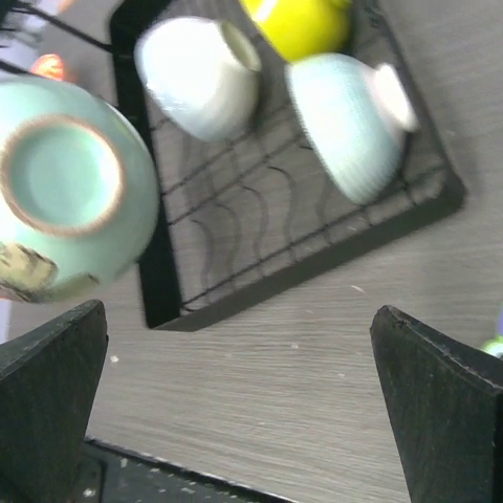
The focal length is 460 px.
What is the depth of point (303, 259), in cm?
32.8
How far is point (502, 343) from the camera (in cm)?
27.9
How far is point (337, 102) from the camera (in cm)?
27.7
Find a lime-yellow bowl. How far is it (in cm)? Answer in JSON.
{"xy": [303, 26], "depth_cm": 33.3}
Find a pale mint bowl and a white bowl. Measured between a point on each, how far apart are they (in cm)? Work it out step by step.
Pale mint bowl: pixel (355, 114), depth ≈ 27.7 cm
White bowl: pixel (198, 63), depth ≈ 37.0 cm
Difference across the image ≈ 12.8 cm
Depth difference = 37.0 - 27.7 = 9.3 cm
Distance = √(difference across the image² + depth difference²) = √(12.8² + 9.3²) = 15.8 cm
